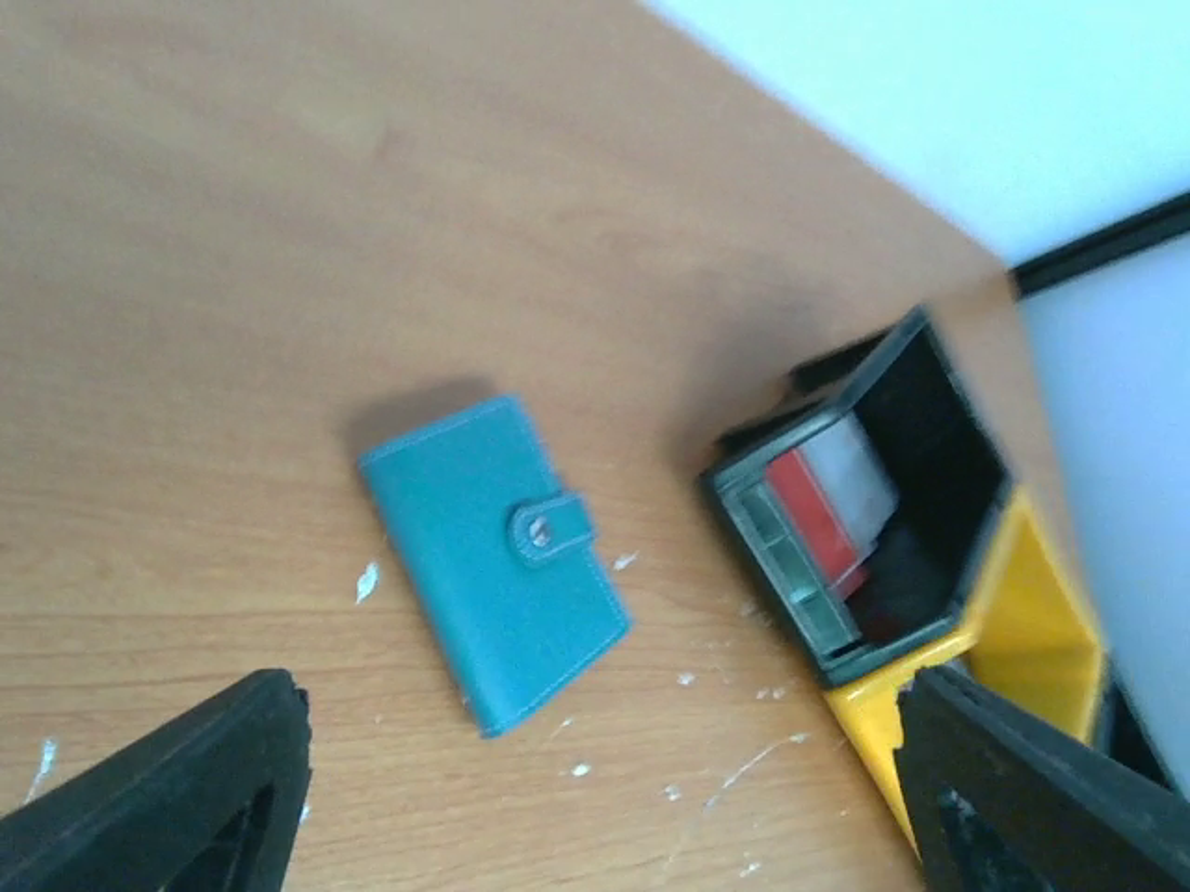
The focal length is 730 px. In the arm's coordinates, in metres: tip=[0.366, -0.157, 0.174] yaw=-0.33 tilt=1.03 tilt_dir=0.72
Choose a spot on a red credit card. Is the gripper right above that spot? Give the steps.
Red credit card: pixel (791, 478)
Where the gripper would land: (247, 738)
Gap right in the image ≈ 0.234 m
Gap up in the image ≈ 0.129 m
Image right, in the arm's axes = (cos(yaw), sin(yaw)) = (cos(-0.33), sin(-0.33)) = (0.946, -0.324)
Image up, in the arm's axes = (-sin(yaw), cos(yaw)) = (0.324, 0.946)
Move = gap right * image right + gap up * image up = 0.234 * (0.946, -0.324) + 0.129 * (0.324, 0.946) = (0.263, 0.046) m
Goal = tip + move = (0.366, -0.157) + (0.263, 0.046) = (0.629, -0.111) m
Distance to move = sqrt(0.263^2 + 0.046^2) = 0.267 m
Lined up (within 0.02 m)? 0.267 >= 0.02, so no
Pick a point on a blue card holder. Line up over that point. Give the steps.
Blue card holder: pixel (489, 534)
Where the gripper would land: (247, 738)
Gap right in the image ≈ 0.063 m
Gap up in the image ≈ 0.068 m
Image right, in the arm's axes = (cos(yaw), sin(yaw)) = (cos(-0.33), sin(-0.33)) = (0.946, -0.324)
Image up, in the arm's axes = (-sin(yaw), cos(yaw)) = (0.324, 0.946)
Move = gap right * image right + gap up * image up = 0.063 * (0.946, -0.324) + 0.068 * (0.324, 0.946) = (0.082, 0.044) m
Goal = tip + move = (0.366, -0.157) + (0.082, 0.044) = (0.448, -0.113) m
Distance to move = sqrt(0.082^2 + 0.044^2) = 0.093 m
Lined up to begin with (within 0.02 m)? 0.093 >= 0.02, so no
